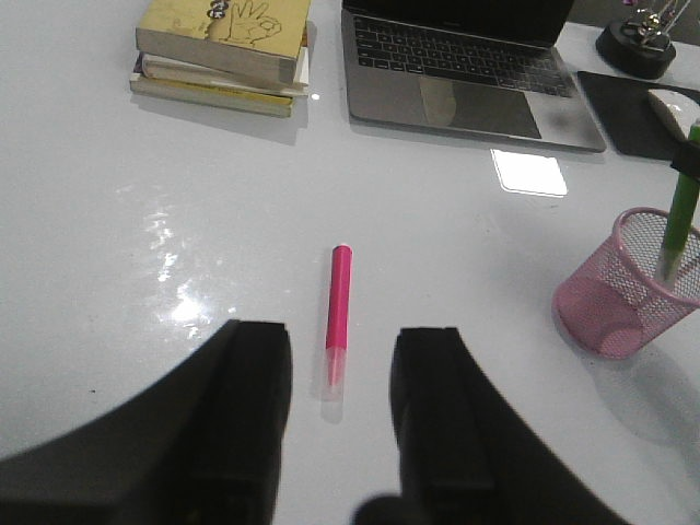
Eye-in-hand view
[INFO] line length pixel (61, 264) to pixel (591, 434) (cm): 41.1
[INFO] farther of pixel (96, 400) and pixel (61, 264): pixel (61, 264)
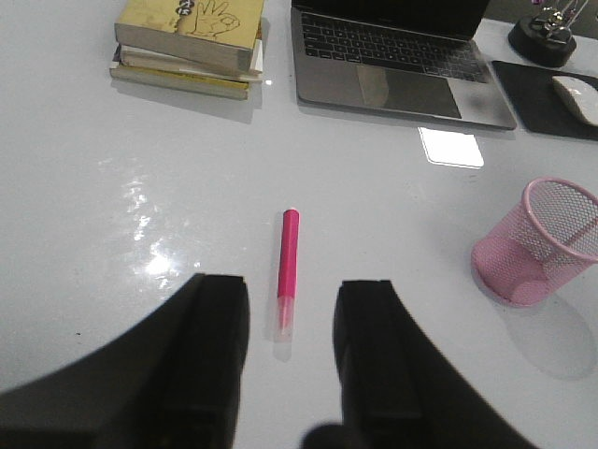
[INFO] line length pixel (387, 316) to pixel (208, 277) (cm): 4.4
[INFO] farther of pixel (326, 147) and pixel (208, 277): pixel (326, 147)
